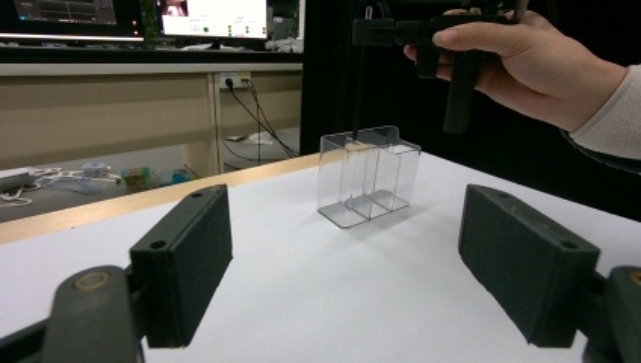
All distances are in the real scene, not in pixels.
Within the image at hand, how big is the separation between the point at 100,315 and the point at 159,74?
162.2 cm

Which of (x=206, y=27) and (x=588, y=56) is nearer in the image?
(x=588, y=56)

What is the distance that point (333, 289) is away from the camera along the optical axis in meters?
0.305

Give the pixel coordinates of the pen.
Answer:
(359, 91)

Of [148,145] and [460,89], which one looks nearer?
[460,89]

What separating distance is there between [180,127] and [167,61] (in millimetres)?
336

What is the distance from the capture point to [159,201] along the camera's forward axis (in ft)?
1.547

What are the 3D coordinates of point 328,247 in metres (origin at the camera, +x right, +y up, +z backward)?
(0.009, -0.073, -0.366)

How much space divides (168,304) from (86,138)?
63.65 inches

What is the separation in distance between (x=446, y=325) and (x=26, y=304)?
34.7 cm

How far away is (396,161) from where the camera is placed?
1.332 ft

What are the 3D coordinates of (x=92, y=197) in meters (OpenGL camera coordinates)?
(-1.183, -0.080, -1.693)

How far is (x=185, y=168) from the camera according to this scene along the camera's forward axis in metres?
2.078

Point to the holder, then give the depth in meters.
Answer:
(368, 176), 0.389 meters

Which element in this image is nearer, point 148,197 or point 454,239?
point 454,239

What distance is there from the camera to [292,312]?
0.277 meters

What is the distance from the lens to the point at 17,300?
0.883 ft

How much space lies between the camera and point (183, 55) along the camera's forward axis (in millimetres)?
1389

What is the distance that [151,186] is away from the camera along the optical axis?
6.046ft
